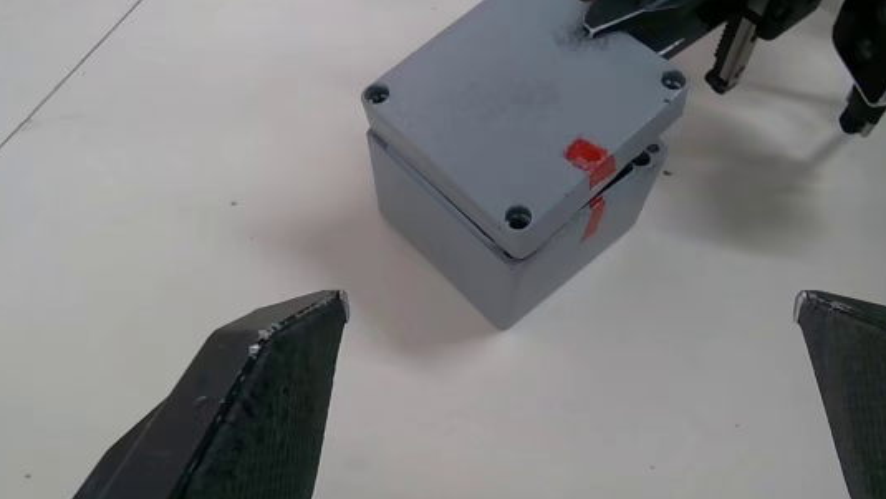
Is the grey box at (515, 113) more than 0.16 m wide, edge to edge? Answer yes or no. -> No
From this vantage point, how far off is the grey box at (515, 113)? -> It's about 190 mm away.
